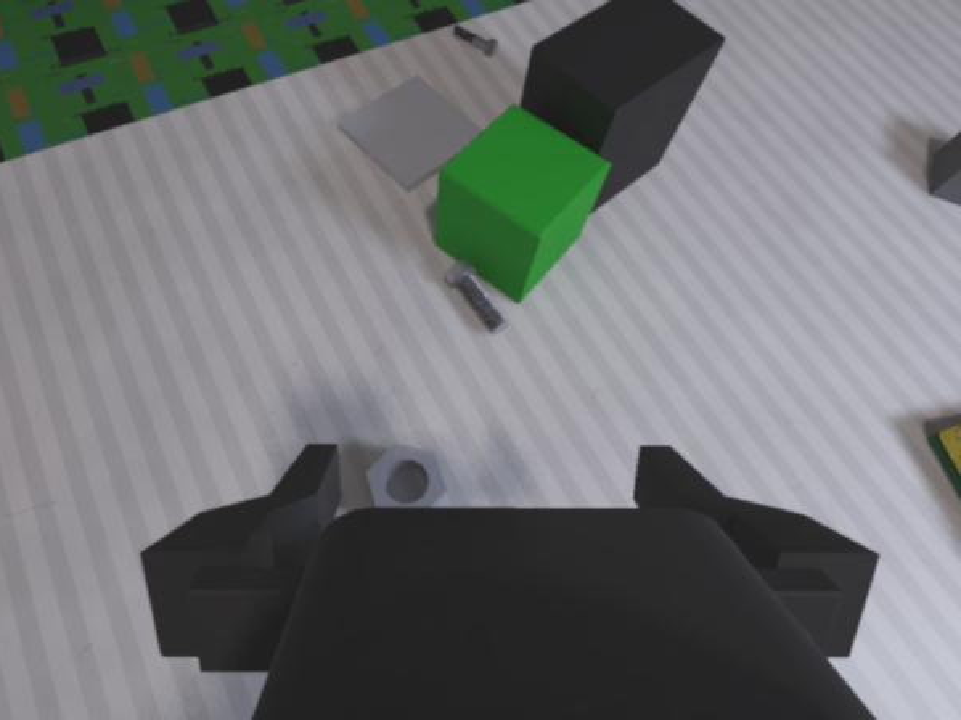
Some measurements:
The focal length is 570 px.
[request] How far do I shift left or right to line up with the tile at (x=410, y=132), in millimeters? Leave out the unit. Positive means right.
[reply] -31
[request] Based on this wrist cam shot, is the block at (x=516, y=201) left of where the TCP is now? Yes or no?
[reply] No.
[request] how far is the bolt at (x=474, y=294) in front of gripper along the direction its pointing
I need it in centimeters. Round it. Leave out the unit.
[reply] 18
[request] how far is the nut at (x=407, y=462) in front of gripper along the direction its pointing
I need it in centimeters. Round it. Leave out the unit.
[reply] 12
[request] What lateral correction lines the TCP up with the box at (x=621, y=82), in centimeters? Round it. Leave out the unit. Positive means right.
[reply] 7
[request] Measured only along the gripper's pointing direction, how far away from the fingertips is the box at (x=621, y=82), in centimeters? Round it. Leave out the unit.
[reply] 18
